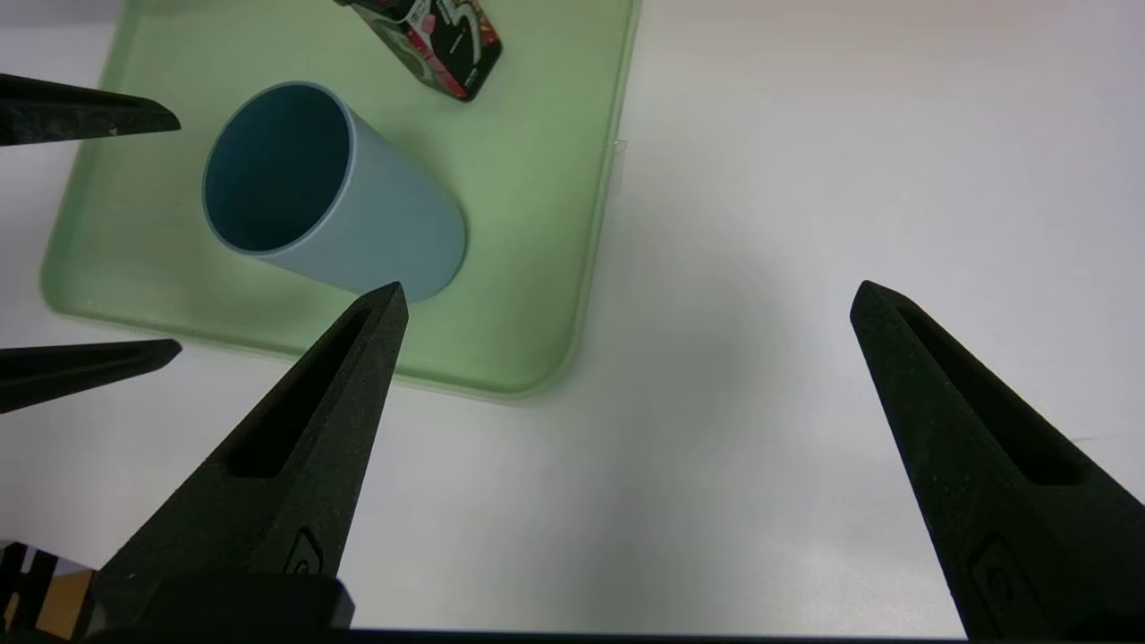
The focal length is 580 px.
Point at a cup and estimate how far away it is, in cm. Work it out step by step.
Position in the image: (343, 204)
Edges: (311, 277), (364, 122)
Size in pixels = sqrt((364 - 311)^2 + (277 - 122)^2) = 164 px
Actual size ≈ 6.5 cm
Depth = focal length * actual size / size in pixels = 580 * 6.5 / 164 = 23.0 cm
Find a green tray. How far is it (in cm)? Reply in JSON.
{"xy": [514, 148], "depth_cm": 31.4}
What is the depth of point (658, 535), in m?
0.258
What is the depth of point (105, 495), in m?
0.353
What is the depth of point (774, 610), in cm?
24.0
